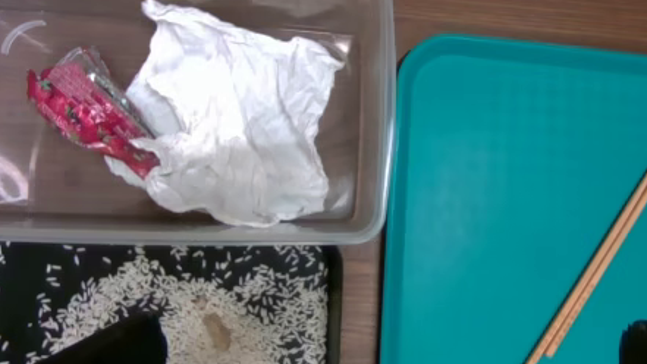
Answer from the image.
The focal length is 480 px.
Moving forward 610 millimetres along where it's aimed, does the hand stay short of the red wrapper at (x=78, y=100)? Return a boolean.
False

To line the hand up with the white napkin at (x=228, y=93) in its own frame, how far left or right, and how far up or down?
132 millimetres to the left, then 38 millimetres down

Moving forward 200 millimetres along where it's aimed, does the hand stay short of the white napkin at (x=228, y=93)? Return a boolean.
True

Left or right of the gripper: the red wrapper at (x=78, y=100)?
left

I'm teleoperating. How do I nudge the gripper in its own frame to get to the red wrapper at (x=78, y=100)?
230 millimetres to the left, then 33 millimetres down, then 259 millimetres forward

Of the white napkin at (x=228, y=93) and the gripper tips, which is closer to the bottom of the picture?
The gripper tips

